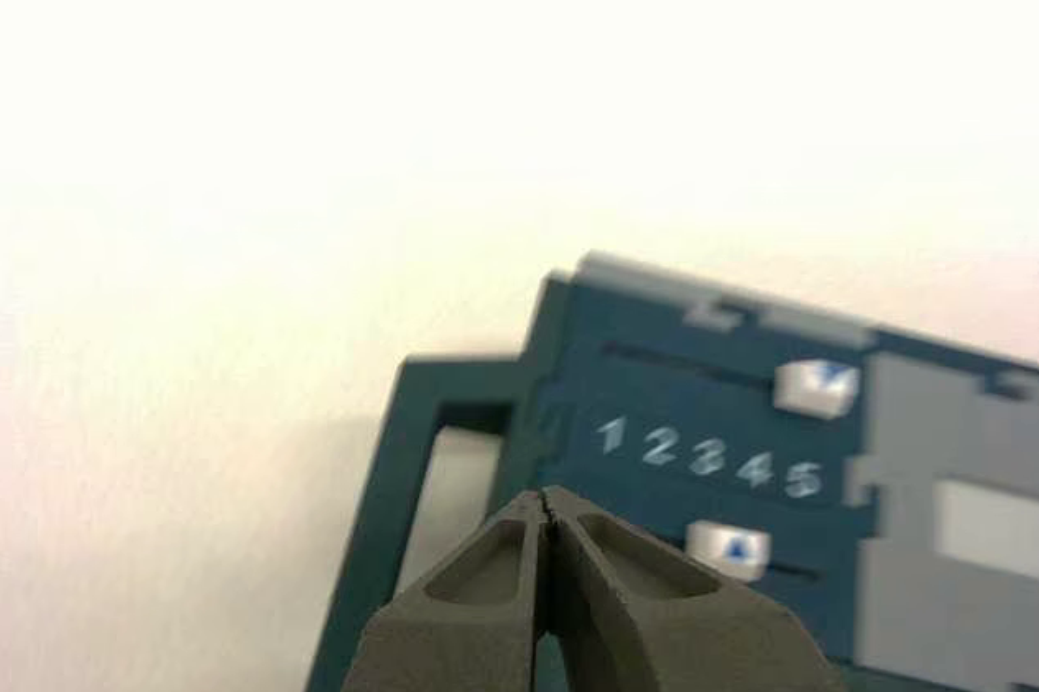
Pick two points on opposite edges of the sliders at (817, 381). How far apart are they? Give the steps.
True size: about 1.8 cm
Endpoints: (811, 416), (821, 360)
Size in the image = sqrt((821 - 811)^2 + (416 - 360)^2) = 57 px
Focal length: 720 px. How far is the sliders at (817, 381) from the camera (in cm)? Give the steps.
Depth = focal length * true size / size in the image = 720 * 1.8 / 57 = 22.7 cm
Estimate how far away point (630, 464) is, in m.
0.211
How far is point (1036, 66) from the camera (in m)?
0.402
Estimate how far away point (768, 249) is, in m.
0.345
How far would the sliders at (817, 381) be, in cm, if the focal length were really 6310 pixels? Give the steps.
Depth = focal length * true size / size in the image = 6310 * 1.8 / 57 = 199.3 cm
